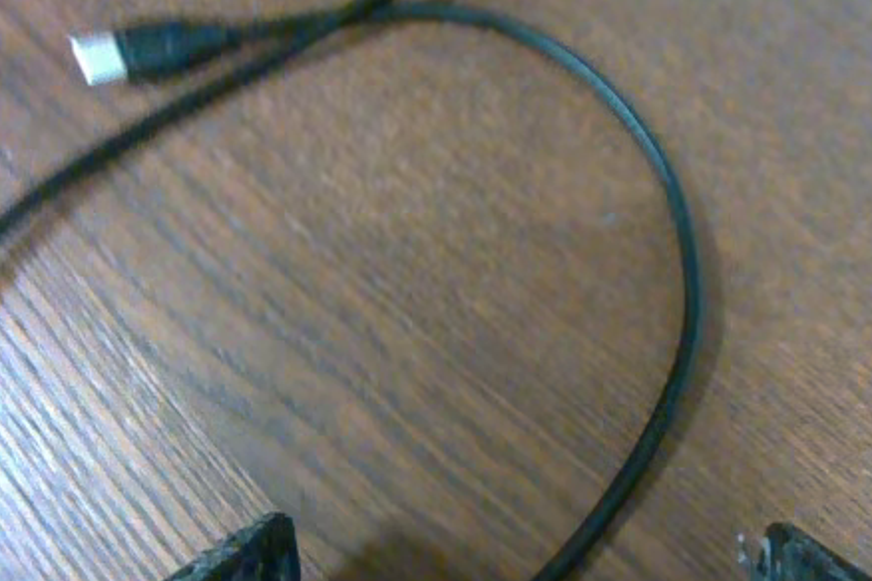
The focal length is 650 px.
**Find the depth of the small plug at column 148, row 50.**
About 13.3 centimetres from the camera.

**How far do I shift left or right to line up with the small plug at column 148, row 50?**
8.1 centimetres left.

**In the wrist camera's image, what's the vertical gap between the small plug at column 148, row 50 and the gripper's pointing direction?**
6.6 centimetres up.

